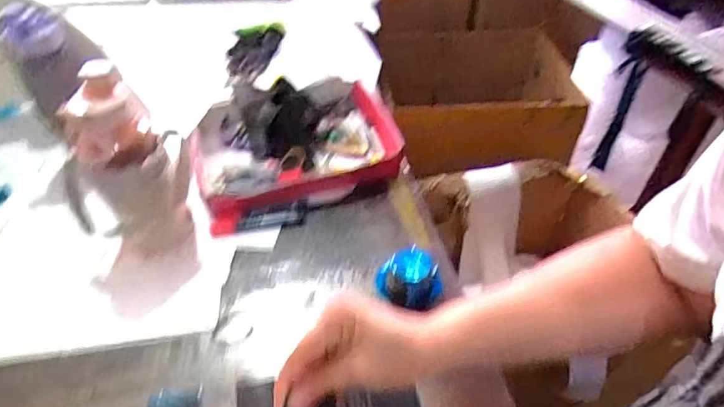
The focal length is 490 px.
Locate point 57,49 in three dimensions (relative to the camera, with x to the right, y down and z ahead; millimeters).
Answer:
(-435, -220, 679)

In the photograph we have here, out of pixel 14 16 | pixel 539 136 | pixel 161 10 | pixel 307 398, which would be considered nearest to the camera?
pixel 307 398

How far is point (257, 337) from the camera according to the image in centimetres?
57.6

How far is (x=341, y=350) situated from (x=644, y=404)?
396 millimetres

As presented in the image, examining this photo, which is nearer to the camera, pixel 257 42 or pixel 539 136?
pixel 257 42

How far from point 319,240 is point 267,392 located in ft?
0.727

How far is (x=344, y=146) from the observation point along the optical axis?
825 mm

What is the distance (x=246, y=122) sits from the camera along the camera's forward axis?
81.1cm

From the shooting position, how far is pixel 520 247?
1.334m

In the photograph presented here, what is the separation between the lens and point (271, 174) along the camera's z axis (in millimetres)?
746

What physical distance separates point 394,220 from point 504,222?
613 mm

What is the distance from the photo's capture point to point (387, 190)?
740mm

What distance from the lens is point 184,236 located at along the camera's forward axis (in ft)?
2.171

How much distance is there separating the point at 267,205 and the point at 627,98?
3.226 feet

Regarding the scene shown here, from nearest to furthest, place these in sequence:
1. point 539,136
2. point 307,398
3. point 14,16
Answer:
point 307,398 < point 14,16 < point 539,136

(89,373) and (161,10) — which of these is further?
(161,10)

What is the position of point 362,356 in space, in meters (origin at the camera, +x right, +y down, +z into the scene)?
(0.000, 0.104, 0.333)

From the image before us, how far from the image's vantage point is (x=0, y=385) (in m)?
0.513

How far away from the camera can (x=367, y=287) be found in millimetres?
629

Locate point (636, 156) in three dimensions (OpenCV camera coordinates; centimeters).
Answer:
(107.6, -18.6, 196.6)

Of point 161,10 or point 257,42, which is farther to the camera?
point 161,10

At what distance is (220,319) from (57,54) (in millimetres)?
447

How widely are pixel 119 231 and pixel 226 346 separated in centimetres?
20.3
